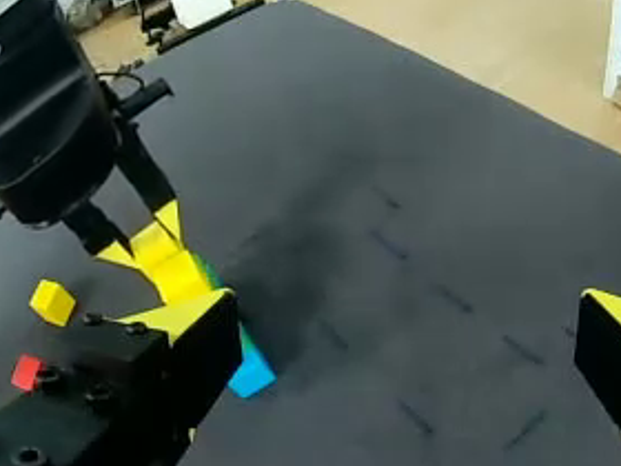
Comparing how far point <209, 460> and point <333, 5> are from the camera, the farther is point <333, 5>.
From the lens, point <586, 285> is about 30.2cm away.
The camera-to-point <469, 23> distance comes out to 195.4cm.
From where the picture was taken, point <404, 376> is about 30.8cm away.
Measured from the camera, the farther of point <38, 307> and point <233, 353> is point <38, 307>.
